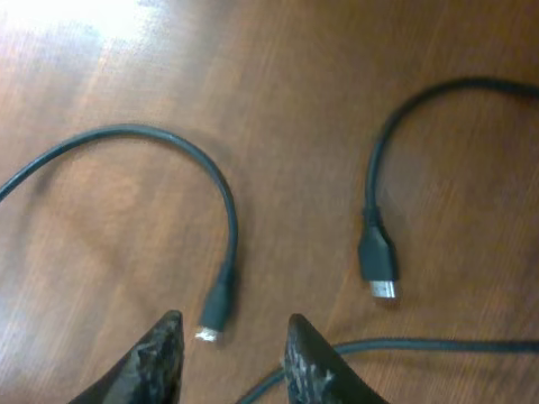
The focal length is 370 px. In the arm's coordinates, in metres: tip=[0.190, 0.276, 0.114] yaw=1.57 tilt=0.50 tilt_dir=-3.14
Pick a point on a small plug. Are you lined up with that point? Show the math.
Small plug: at (377, 257)
Where the gripper would land: (240, 265)
Offset right in the image: about 0.081 m
Offset up in the image: about 0.007 m
Image right, in the arm's axes = (cos(yaw), sin(yaw)) = (cos(1.57), sin(1.57)) = (0.001, 1.000)
Image up, in the arm's axes = (-sin(yaw), cos(yaw)) = (-1.000, 0.001)
Move = offset right * image right + offset up * image up = 0.081 * (0.001, 1.000) + 0.007 * (-1.000, 0.001) = (-0.007, 0.081) m
New position = tip + move = (0.190, 0.276) + (-0.007, 0.081) = (0.183, 0.357) m
Distance to move = sqrt((-0.007)^2 + 0.081^2) = 0.081 m
Lined up (within 0.02 m)? 0.081 >= 0.02, so no
